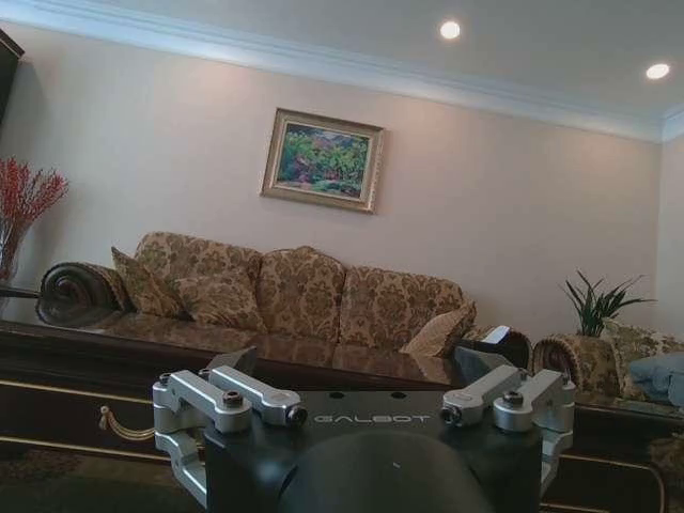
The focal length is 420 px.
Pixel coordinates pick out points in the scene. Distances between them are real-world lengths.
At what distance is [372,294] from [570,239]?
1665 mm

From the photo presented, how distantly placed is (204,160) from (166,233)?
661 mm

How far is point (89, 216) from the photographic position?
2856mm

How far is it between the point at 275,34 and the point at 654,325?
3489mm

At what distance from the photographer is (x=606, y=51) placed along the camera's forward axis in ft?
8.864

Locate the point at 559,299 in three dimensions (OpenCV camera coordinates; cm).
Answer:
(164.2, 29.7, 306.2)

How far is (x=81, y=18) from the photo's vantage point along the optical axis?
302.8cm

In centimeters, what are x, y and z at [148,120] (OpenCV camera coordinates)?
(-135.1, -99.9, 298.0)

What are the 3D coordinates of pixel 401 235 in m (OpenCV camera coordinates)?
(0.467, -0.172, 3.028)

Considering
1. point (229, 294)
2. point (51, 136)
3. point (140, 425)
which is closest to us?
point (140, 425)

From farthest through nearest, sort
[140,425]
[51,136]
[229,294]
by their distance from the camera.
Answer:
1. [51,136]
2. [229,294]
3. [140,425]

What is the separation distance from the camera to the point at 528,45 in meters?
2.756

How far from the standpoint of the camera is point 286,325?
8.242 ft

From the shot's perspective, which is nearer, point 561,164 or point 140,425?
point 140,425

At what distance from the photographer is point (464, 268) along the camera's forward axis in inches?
119.41

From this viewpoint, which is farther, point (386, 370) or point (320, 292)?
point (320, 292)

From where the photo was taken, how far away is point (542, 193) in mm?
3162

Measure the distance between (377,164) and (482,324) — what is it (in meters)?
1.360

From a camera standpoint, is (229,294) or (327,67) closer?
(229,294)

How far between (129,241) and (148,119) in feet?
2.923

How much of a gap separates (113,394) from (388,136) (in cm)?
276.2

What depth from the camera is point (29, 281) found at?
274.5 cm

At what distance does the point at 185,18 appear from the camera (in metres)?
3.023
